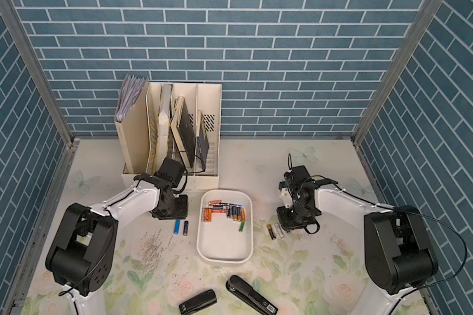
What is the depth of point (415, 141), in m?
0.948
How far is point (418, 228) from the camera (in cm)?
51.4
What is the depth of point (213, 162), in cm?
115.8
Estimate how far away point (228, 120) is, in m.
1.192
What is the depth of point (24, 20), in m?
0.900
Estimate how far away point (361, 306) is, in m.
0.615
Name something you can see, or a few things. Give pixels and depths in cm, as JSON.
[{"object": "dark small notebook", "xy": [203, 143], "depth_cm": 116.9}, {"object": "white plastic storage tray", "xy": [227, 244], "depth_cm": 94.6}, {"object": "beige file organizer rack", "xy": [180, 123], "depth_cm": 97.4}, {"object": "black framed tablet board", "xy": [182, 117], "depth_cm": 99.5}, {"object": "purple paper stack folder", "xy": [132, 87], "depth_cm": 95.8}, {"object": "small black stapler", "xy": [195, 304], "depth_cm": 79.5}]
